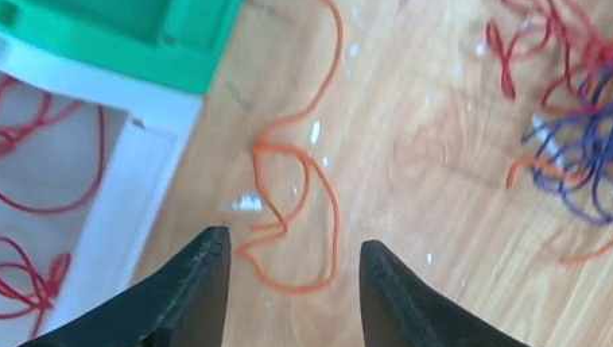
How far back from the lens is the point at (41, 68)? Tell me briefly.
The estimated depth of the point at (41, 68) from the camera is 15.9 centimeters.

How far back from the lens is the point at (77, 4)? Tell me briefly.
The estimated depth of the point at (77, 4) from the camera is 22.3 centimeters.

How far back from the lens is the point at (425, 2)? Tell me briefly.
The estimated depth of the point at (425, 2) from the camera is 24.5 centimeters.

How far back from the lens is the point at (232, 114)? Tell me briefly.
The estimated depth of the point at (232, 114) from the camera is 24.6 centimeters.

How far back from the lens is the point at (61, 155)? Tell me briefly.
The estimated depth of the point at (61, 155) from the camera is 23.7 centimeters.

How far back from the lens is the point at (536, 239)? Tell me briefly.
The estimated depth of the point at (536, 239) from the camera is 27.3 centimeters.

